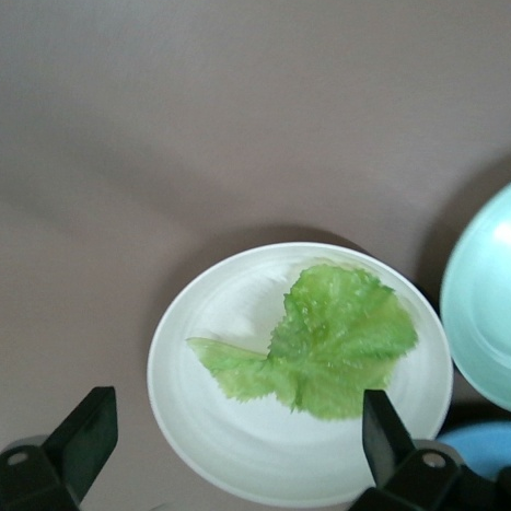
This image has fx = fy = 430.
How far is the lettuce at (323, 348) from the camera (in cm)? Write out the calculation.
Physical size ≈ 14.9 cm
Edge pixels: (237, 400), (400, 302)
Apparent size = sqrt((400 - 237)^2 + (400 - 302)^2) = 190 px
Distance from the camera = focal length * physical size / apparent size = 430 * 14.9 / 190 = 33.7 cm
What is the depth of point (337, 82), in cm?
28.9
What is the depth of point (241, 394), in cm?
33.7
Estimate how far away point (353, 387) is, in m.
0.326
